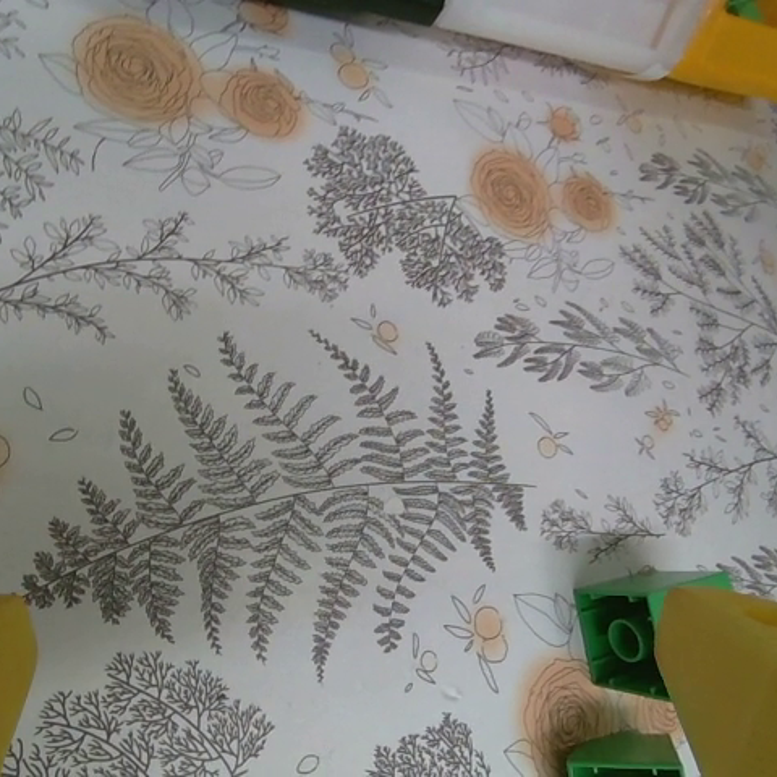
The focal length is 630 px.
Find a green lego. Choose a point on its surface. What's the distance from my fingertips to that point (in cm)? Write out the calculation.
Where the fingertips would meet: pixel (344, 620), depth ≈ 9.4 cm
Green lego: pixel (627, 753), depth ≈ 19.0 cm
Ahead = object depth - fingertip depth = 19.0 - 9.4 = 9.6 cm
Right of the fingertips ≈ 8.8 cm
Down from the fingertips ≈ 7.7 cm
Total distance = √(ahead² + right² + down²) = √(9.6² + 8.8² + 7.7²) = 15.1 cm
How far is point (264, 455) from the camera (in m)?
0.185
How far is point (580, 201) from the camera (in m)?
0.271
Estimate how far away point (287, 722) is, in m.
0.168
